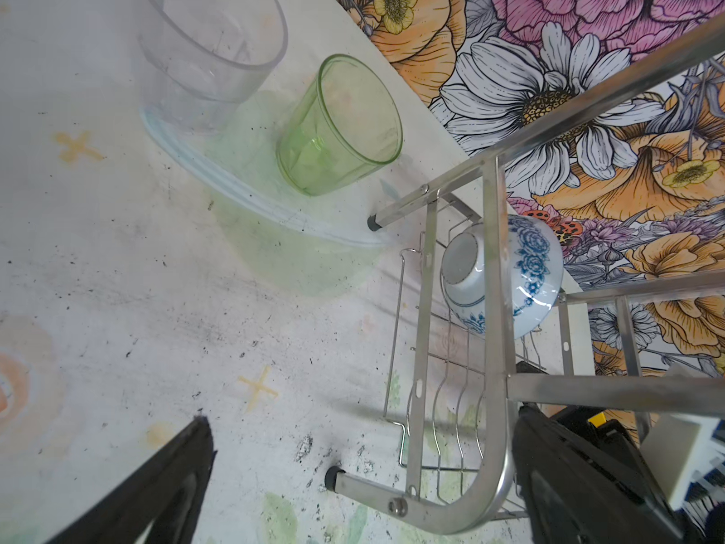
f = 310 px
What lateral offset do the fingertips have to make up to be aligned with the dish rack at (498, 400) in centimetres? Answer: right: 7.2
Robot, how far forward along the tool axis is the dish rack at (498, 400) from your fingertips in centimetres? Leave out the unit. Answer: 5.1
